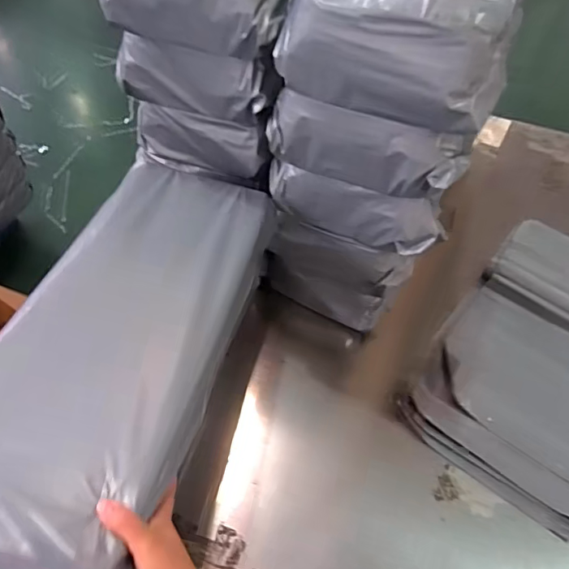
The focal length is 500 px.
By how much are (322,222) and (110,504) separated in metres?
0.544

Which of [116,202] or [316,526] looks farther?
[316,526]

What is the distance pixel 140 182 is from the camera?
0.742m

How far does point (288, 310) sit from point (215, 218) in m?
0.355

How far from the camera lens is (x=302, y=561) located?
28.27 inches

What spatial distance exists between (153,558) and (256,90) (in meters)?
0.600

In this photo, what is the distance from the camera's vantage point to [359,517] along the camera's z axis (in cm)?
78.1

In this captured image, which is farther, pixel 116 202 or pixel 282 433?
pixel 282 433

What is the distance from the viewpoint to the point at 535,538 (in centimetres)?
77.0

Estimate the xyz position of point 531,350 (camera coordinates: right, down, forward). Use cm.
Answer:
(43.9, 13.0, 98.6)

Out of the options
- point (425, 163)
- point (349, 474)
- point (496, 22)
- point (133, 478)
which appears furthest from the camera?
point (349, 474)

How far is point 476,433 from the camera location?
33.59 inches

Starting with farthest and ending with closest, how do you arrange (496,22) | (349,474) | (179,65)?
(349,474)
(179,65)
(496,22)

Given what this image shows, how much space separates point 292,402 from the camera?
884 mm

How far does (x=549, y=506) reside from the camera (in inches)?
31.61

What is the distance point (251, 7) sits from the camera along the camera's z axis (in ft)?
2.064

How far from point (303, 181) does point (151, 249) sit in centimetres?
26.0

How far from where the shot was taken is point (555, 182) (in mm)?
1311

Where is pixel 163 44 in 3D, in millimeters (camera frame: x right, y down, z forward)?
(-170, -318, 706)

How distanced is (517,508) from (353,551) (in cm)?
26.3

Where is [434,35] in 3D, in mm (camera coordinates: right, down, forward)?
(138, -236, 550)

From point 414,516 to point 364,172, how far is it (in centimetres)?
51.7

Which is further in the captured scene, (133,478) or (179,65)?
(179,65)
